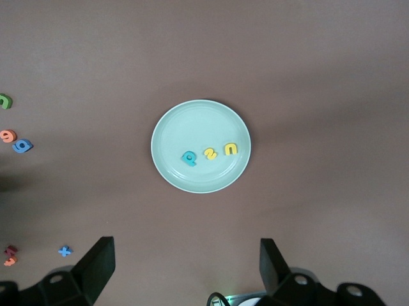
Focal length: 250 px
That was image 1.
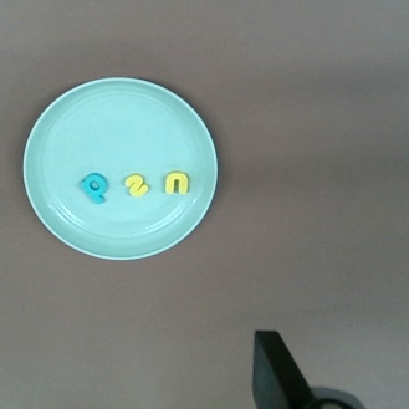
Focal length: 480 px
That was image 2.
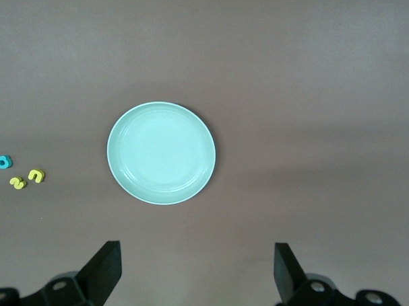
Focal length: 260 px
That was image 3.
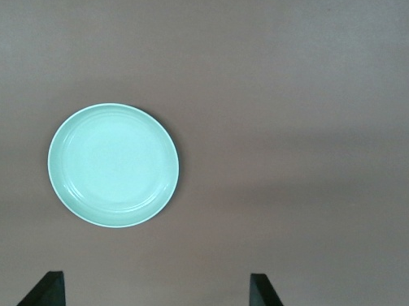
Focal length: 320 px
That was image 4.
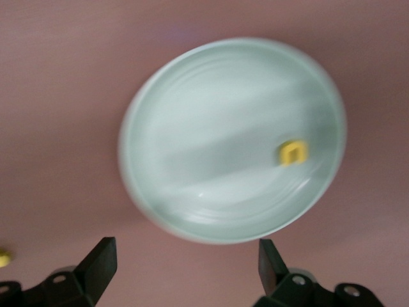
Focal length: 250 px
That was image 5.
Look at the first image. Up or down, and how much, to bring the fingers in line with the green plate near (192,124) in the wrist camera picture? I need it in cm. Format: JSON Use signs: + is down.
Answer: {"down_cm": -7.9}
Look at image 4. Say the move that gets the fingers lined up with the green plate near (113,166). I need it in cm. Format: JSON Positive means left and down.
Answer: {"left_cm": 9.3, "down_cm": -2.0}
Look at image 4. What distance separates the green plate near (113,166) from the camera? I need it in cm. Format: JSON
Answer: {"estimate_cm": 50.2}
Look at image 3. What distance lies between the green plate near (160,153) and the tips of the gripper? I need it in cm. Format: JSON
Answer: {"estimate_cm": 35.7}
